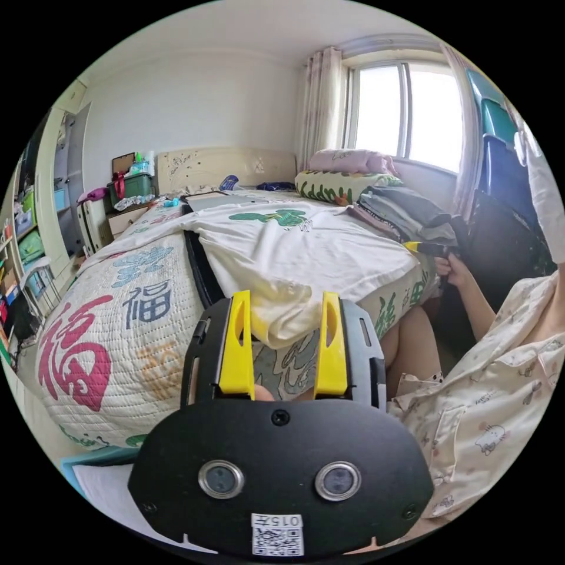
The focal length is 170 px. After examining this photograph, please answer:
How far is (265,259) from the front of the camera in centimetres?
46.6

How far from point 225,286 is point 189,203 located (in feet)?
6.175

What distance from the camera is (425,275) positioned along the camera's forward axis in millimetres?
726

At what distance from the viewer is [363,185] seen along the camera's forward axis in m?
1.460

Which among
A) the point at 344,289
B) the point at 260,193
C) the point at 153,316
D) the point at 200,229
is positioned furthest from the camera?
the point at 260,193

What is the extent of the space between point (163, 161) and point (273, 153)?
248.9 centimetres

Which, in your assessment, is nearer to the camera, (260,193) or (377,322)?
(377,322)

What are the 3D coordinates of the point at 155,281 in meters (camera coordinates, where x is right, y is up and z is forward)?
(-0.356, 0.021, 0.372)

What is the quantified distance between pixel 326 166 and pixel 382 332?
244.2cm

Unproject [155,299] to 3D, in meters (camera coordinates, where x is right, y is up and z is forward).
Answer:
(-0.305, -0.025, 0.319)

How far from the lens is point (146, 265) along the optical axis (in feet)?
1.468

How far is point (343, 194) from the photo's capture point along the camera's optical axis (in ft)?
5.567

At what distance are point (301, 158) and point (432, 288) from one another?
3.802 metres

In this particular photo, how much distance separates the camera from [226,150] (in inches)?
105.50

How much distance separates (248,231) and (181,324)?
471 mm

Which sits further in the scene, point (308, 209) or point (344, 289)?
point (308, 209)

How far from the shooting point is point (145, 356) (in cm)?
24.0

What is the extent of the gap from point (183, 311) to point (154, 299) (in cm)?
9.2

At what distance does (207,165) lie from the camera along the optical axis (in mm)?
2655

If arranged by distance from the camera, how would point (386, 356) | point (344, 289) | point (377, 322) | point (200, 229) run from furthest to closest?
1. point (386, 356)
2. point (200, 229)
3. point (377, 322)
4. point (344, 289)

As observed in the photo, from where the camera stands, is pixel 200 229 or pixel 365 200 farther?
pixel 365 200

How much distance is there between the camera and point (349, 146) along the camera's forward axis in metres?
2.445

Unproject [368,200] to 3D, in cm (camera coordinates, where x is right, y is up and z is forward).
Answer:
(66.0, 70.3, 110.5)
